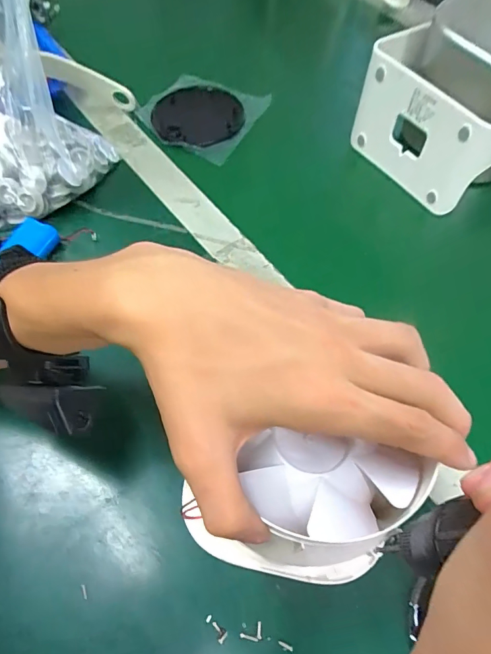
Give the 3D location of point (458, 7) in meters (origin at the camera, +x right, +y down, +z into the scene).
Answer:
(0.187, -0.273, 0.474)

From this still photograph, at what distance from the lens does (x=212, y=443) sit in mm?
159

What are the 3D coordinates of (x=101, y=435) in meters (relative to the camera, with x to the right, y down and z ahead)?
(-0.108, 0.082, 0.284)

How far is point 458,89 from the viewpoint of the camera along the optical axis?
1.544 feet

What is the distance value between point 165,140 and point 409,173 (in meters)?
0.259

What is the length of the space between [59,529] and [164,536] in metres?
0.072

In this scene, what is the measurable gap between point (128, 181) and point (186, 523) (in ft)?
1.154

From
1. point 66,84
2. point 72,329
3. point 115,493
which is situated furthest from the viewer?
point 66,84

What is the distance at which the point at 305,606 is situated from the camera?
8.85 inches

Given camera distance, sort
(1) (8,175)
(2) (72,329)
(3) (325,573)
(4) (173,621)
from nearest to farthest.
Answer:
1. (2) (72,329)
2. (4) (173,621)
3. (3) (325,573)
4. (1) (8,175)

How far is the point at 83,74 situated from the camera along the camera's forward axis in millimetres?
494

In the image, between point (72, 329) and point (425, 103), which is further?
point (425, 103)

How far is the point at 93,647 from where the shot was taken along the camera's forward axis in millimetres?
201

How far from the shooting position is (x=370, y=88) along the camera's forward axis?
18.63 inches

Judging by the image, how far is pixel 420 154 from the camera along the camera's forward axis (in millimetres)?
449

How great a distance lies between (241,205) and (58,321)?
41.9 centimetres

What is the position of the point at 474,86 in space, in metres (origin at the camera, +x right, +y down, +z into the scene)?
(0.203, -0.204, 0.460)

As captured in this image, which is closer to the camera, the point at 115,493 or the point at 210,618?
the point at 210,618

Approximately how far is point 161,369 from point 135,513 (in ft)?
0.483

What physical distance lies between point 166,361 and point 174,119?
44.3 cm

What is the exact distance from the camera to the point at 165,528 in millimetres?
248

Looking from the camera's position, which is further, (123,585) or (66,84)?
(66,84)

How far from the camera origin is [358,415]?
16.7 centimetres
